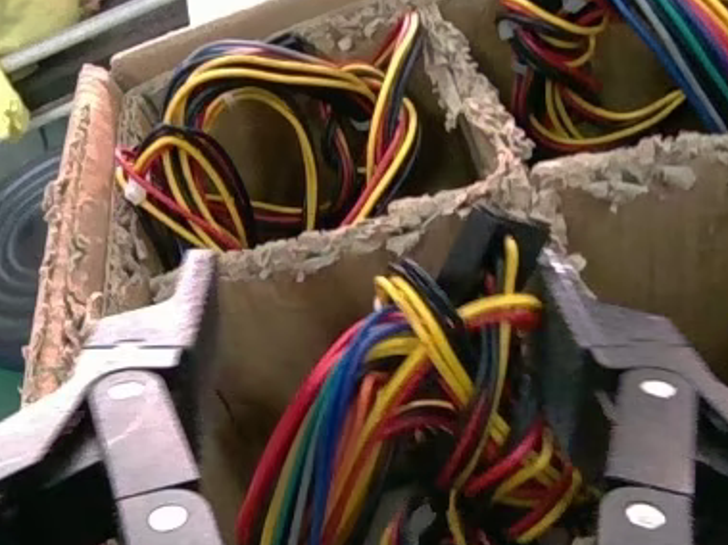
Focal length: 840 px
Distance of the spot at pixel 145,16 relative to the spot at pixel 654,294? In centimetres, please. 128.5 centimetres.
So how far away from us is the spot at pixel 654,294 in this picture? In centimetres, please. 21.3 centimetres.
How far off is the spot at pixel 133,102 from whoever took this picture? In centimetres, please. 23.9 centimetres.
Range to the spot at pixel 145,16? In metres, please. 1.346 metres.
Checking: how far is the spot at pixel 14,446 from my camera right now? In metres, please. 0.102 metres.
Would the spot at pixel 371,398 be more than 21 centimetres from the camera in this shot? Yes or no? No.
